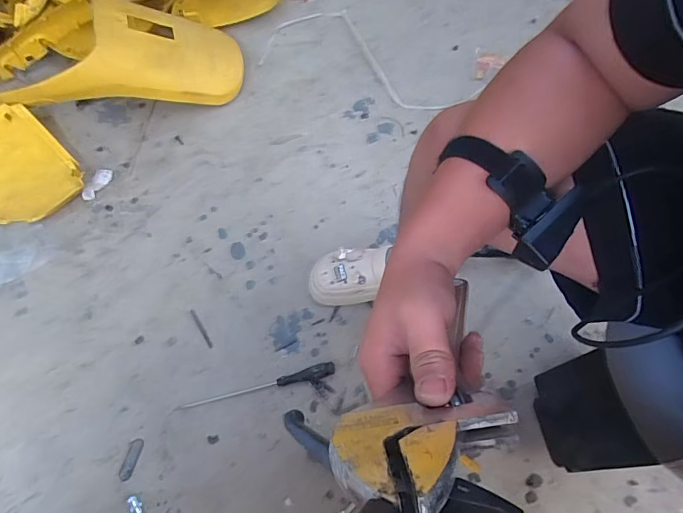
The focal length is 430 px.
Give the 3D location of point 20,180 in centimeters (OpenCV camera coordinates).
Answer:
(-76.2, -18.1, 101.7)

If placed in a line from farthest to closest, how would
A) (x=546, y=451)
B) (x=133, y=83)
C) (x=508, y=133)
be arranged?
(x=133, y=83), (x=546, y=451), (x=508, y=133)

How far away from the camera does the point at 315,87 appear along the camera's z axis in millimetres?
1126

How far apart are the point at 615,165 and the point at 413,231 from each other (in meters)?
0.198

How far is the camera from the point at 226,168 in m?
1.035

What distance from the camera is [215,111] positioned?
3.589 feet

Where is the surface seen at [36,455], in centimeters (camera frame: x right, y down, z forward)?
(-56.1, 36.6, 78.9)

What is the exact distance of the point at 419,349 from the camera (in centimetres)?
26.0

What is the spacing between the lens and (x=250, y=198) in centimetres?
99.5

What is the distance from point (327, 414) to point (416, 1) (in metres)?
1.174

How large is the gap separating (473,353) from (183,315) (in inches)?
28.82

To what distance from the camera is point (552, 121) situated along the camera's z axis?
0.326 metres

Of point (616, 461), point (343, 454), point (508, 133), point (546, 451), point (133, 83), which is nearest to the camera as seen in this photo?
point (343, 454)

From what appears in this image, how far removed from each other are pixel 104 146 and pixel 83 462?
712 millimetres

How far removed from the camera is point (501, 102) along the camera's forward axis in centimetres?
33.3

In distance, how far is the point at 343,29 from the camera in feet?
3.955

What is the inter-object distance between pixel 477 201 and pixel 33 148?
113.4 cm

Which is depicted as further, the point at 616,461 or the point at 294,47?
the point at 294,47

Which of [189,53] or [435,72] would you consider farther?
[435,72]

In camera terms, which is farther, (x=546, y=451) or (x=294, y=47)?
(x=294, y=47)

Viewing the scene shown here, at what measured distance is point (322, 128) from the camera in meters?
1.076

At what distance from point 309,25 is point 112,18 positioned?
51.0 centimetres

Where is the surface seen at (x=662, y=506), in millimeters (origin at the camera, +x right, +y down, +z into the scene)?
(555, 432, 743)
